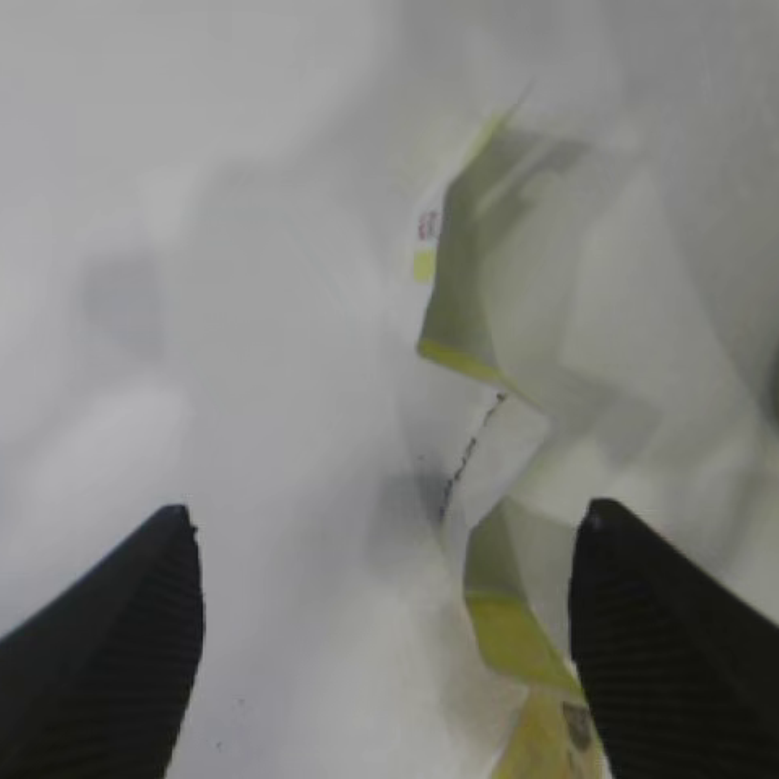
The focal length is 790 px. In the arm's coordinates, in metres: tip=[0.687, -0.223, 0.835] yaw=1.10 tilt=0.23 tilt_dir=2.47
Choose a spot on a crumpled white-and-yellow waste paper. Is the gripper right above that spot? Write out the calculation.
Crumpled white-and-yellow waste paper: at (508, 404)
Going straight down, the gripper lands at: (370, 446)
Gap right in the picture ≈ 0.028 m
Gap up in the picture ≈ 0.009 m
Picture right, in the arm's axes = (cos(yaw), sin(yaw)) = (cos(1.10), sin(1.10)) = (0.454, 0.891)
Picture up, in the arm's axes = (-sin(yaw), cos(yaw)) = (-0.891, 0.454)
Move = gap right * picture right + gap up * picture up = 0.028 * (0.454, 0.891) + 0.009 * (-0.891, 0.454) = (0.005, 0.029) m
New position = tip + move = (0.687, -0.223) + (0.005, 0.029) = (0.692, -0.194) m
Distance to move = sqrt(0.005^2 + 0.029^2) = 0.029 m
Lined up (within 0.02 m)? 0.029 >= 0.02, so no
